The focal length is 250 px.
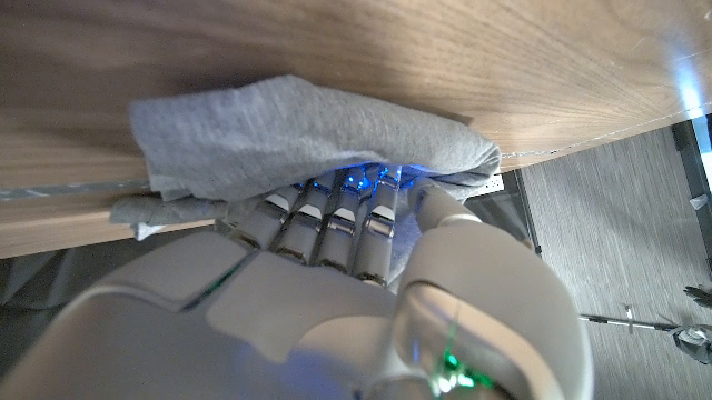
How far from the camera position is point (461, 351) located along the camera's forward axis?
49mm

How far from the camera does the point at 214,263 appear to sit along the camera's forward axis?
0.216ft
